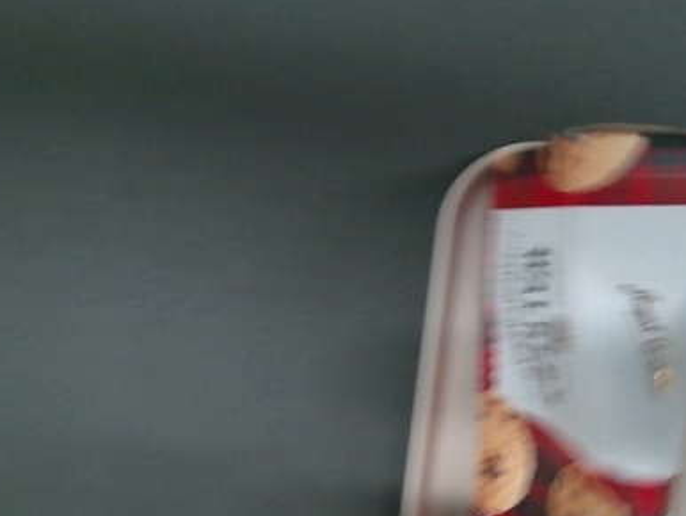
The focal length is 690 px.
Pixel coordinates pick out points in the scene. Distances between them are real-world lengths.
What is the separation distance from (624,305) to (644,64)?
4.61 inches

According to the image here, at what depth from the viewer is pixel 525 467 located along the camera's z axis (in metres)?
0.228

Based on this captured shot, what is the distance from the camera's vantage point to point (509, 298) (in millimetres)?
231

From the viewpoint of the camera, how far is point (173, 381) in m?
0.291

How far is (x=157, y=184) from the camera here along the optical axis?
29.3 centimetres

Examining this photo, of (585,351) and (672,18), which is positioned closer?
(585,351)

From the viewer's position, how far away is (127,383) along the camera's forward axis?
29.2cm

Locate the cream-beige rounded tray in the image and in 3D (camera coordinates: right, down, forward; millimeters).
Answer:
(422, 483), at (33, 93, 276)

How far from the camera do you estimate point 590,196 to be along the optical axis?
0.691ft

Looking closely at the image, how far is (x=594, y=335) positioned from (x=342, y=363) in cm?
10.9

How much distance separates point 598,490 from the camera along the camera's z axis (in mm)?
208

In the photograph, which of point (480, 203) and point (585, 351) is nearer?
point (585, 351)

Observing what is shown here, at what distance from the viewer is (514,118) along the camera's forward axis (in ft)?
0.917

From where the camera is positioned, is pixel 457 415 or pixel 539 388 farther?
pixel 457 415

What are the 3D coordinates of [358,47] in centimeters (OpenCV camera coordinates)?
(0.6, -8.4, 28.6)

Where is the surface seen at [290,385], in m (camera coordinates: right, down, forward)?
(-0.022, 0.054, 0.286)

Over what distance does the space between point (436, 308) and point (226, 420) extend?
0.329 ft

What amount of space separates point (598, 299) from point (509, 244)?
0.116 feet
